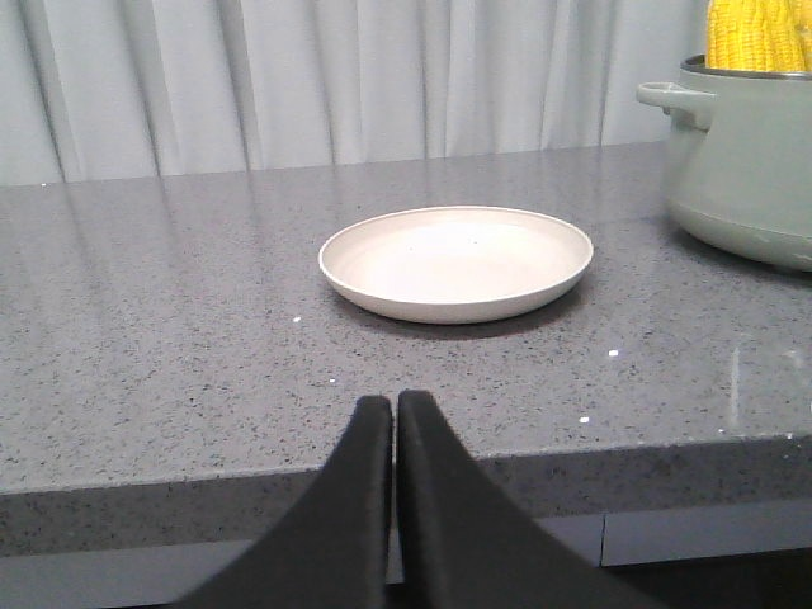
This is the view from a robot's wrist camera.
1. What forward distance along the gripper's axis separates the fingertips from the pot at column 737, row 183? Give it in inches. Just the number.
12.2
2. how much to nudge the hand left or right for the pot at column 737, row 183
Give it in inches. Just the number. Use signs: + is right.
+9.4
